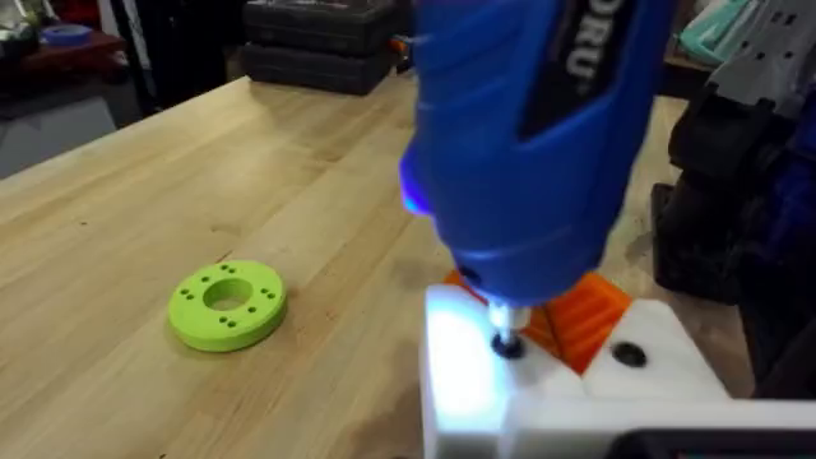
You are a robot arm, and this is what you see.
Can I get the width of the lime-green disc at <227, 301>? About 8.7 cm.
